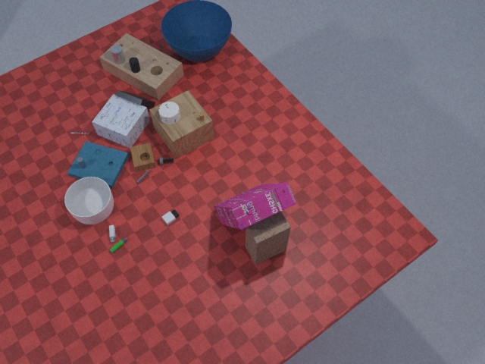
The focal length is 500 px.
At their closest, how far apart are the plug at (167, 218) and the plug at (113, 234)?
112 mm.
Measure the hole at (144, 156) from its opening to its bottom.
18 mm.
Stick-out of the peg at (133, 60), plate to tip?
35 mm.
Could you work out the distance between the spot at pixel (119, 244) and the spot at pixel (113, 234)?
29 mm.
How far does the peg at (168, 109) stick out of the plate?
28 mm.
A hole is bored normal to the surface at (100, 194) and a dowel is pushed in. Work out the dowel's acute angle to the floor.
90°.
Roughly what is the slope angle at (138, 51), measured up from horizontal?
0°.
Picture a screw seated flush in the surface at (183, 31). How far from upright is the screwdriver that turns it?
55°.
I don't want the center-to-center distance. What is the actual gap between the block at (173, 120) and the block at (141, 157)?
37 mm.
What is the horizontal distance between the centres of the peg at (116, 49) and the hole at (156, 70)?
112 mm.
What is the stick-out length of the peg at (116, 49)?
43 mm.
